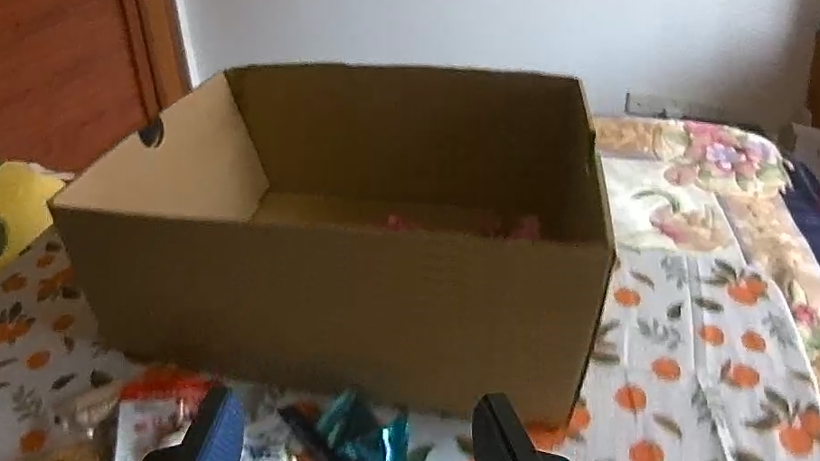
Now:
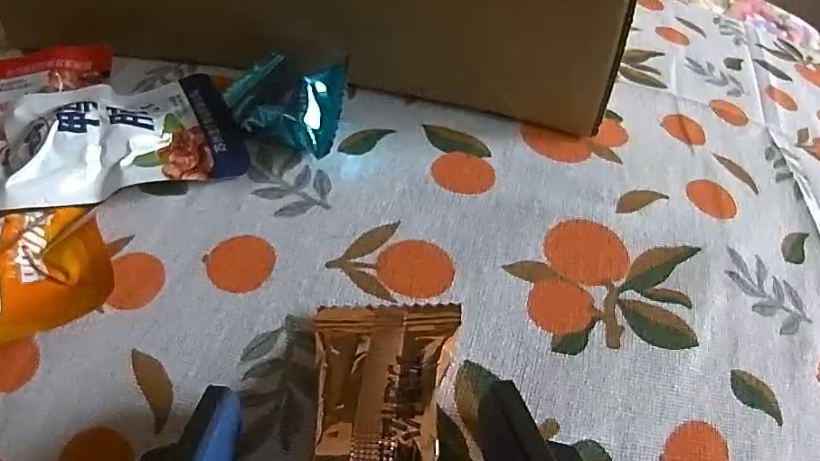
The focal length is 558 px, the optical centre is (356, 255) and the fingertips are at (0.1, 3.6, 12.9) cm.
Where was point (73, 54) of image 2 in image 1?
[191, 384]
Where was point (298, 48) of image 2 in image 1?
[355, 373]
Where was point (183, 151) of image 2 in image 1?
out of view
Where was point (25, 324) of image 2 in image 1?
out of view
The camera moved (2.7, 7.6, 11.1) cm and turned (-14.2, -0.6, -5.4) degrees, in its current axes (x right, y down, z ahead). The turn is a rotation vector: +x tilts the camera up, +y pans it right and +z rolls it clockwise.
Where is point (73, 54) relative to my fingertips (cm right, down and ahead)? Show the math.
In image 1: (191, 384)
Lens distortion: too large to triangulate
Depth: about 21.0 cm
Right of the camera: about -12.4 cm
Down from the camera: about -8.8 cm
From the fingertips = (right, down, depth) - fingertips = (-12.4, -8.8, 21.0) - (0.1, 3.6, 12.9) = (-12.5, -12.4, 8.1) cm
Between the fingers? no
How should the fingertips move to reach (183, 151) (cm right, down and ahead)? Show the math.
In image 1: out of view, so can't triangulate
Depth: about 17.7 cm
Right of the camera: about -5.8 cm
Down from the camera: about -3.5 cm
From the fingertips = (right, down, depth) - fingertips = (-5.8, -3.5, 17.7) - (0.1, 3.6, 12.9) = (-5.9, -7.1, 4.8) cm
Between the fingers? no
